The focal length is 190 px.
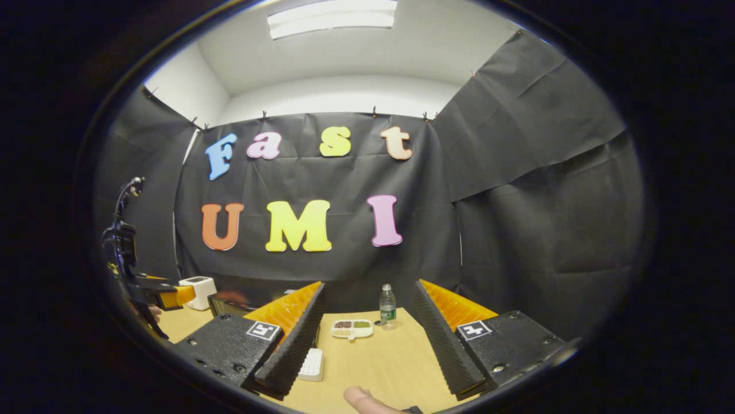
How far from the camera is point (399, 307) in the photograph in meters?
0.809

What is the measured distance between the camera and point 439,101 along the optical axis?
1.460 m

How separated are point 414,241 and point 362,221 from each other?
0.320m

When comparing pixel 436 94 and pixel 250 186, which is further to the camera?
pixel 436 94

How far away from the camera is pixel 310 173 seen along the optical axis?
1012mm

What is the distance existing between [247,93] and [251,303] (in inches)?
86.29

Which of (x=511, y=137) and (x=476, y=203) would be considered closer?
(x=511, y=137)

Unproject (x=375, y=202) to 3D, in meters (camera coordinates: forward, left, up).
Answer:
(1.011, -0.037, 0.050)

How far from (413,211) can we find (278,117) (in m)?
1.186

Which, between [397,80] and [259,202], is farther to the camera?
[397,80]

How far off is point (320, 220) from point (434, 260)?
692 mm

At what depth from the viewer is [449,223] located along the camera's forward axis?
41.23 inches

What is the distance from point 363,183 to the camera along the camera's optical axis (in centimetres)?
103.2

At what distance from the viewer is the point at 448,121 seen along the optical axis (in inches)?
40.58

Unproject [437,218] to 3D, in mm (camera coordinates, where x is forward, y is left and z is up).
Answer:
(1050, -405, -50)

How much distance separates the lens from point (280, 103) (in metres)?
1.206

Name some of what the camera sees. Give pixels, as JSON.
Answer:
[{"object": "table", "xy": [372, 362]}]

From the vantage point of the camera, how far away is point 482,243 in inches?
31.87
